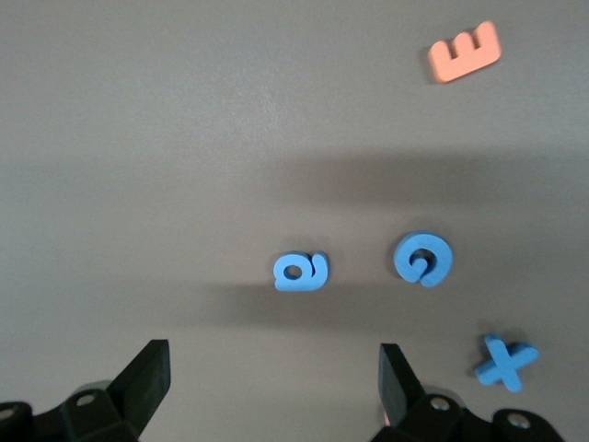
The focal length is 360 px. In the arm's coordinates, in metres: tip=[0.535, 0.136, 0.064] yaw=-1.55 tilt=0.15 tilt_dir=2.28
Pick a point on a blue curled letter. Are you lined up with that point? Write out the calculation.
Blue curled letter: pixel (314, 267)
Where the gripper would land: (294, 300)
Gap right in the image ≈ 0.013 m
Gap up in the image ≈ 0.024 m
Image right, in the arm's axes = (cos(yaw), sin(yaw)) = (cos(-1.55), sin(-1.55)) = (0.021, -1.000)
Image up, in the arm's axes = (-sin(yaw), cos(yaw)) = (1.000, 0.021)
Move = gap right * image right + gap up * image up = 0.013 * (0.021, -1.000) + 0.024 * (1.000, 0.021) = (0.024, -0.012) m
New position = tip + move = (0.535, 0.136) + (0.024, -0.012) = (0.559, 0.124) m
Length of the move = sqrt(0.024^2 + (-0.012)^2) = 0.027 m
Lined up (within 0.02 m)? 0.027 >= 0.02, so no
